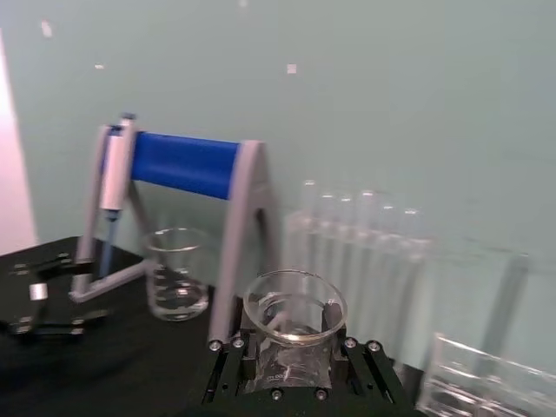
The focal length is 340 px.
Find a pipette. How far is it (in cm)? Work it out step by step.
Pixel: (120, 147)
Edges: (103, 277), (124, 115)
Size in the image = √((124 − 103)² + (277 − 115)²) = 163 px
Physical size ≈ 23.5 cm
Distance from the camera = focal length × physical size / size in the image = 340 × 23.5 / 163 = 49.0 cm
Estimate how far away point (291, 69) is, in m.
0.433
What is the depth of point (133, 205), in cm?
58.5
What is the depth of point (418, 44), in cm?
35.0
